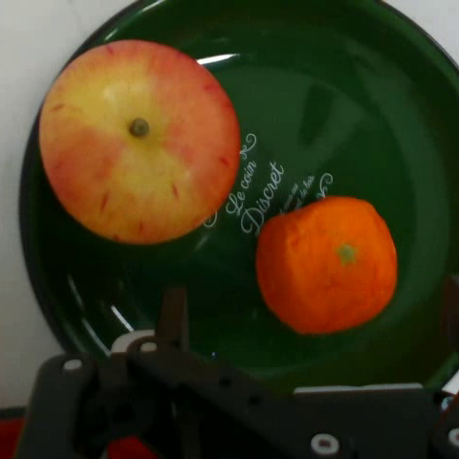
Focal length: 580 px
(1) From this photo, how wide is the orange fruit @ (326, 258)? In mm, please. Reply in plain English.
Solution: Best guess: 62 mm.
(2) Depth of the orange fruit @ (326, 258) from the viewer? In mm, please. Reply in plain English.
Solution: Close to 235 mm.
